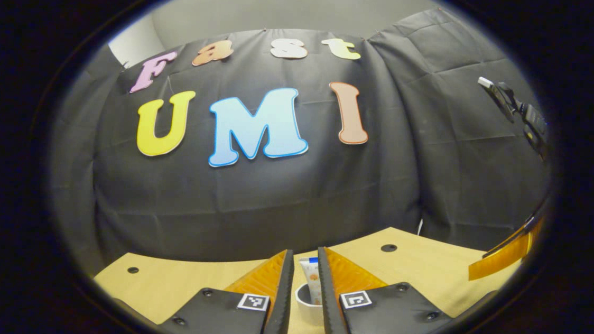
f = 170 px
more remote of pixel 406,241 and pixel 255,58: pixel 255,58
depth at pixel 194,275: 37.6 centimeters
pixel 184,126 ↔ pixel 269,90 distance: 43.8 centimeters
